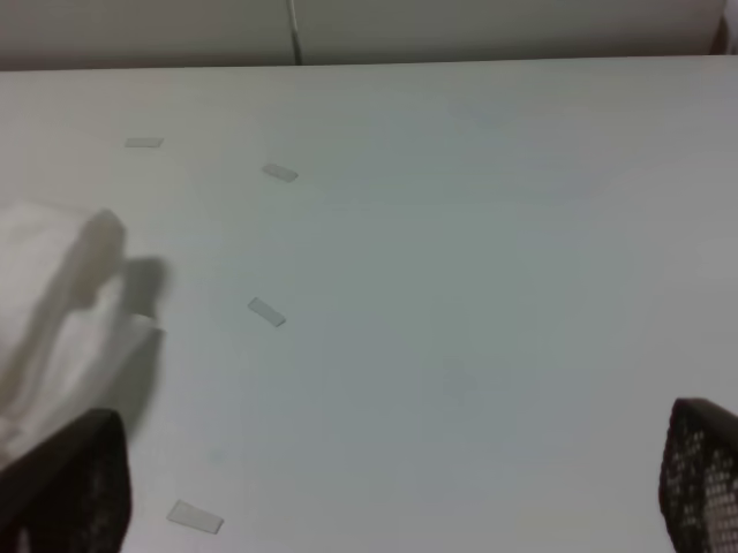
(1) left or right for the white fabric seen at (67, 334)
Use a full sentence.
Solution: In the photo, the white fabric seen at (67, 334) is found to the left of the gripper.
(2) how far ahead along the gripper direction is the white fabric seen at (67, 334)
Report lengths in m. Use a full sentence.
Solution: For the fingertips to be even with the white fabric seen at (67, 334), the arm must advance 0.250m.
